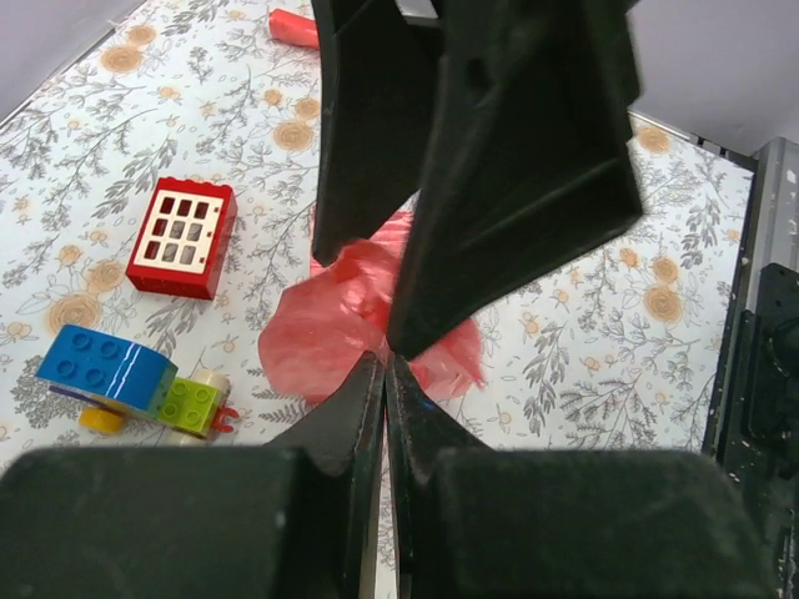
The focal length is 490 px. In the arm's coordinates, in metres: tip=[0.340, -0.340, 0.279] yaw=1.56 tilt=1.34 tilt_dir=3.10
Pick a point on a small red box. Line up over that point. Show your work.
Small red box: pixel (187, 230)
Going straight down, the gripper lands at: (385, 363)
Gap right in the image ≈ -0.138 m
Gap up in the image ≈ 0.183 m
Image right, in the arm's axes = (cos(yaw), sin(yaw)) = (cos(1.56), sin(1.56)) = (0.011, 1.000)
Image up, in the arm's axes = (-sin(yaw), cos(yaw)) = (-1.000, 0.011)
Move = gap right · image right + gap up · image up = -0.138 · (0.011, 1.000) + 0.183 · (-1.000, 0.011) = (-0.185, -0.136) m
Goal = tip + move = (0.340, -0.340) + (-0.185, -0.136) = (0.155, -0.476) m
Distance to move = √((-0.185)² + (-0.136)²) = 0.230 m
Already lined up (within 0.02 m)? 0.230 ≥ 0.02, so no
